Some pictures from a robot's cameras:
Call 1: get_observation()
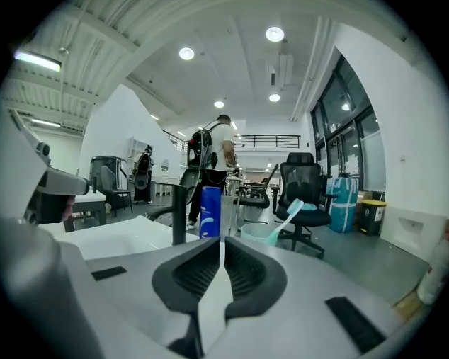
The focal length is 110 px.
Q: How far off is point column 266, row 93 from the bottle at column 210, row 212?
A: approx. 20.7 feet
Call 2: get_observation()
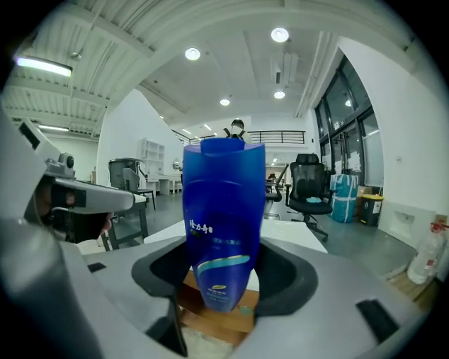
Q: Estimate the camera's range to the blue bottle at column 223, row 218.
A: approx. 0.2 feet
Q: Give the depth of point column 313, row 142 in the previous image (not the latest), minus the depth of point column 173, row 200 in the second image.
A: 3.1 feet
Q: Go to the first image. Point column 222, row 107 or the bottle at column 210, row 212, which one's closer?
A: the bottle at column 210, row 212
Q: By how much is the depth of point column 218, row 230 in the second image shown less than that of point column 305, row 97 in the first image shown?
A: 11.0 feet
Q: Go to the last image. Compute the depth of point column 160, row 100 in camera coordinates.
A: approx. 16.6 feet
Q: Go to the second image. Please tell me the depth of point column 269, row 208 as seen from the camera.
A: approx. 8.1 feet
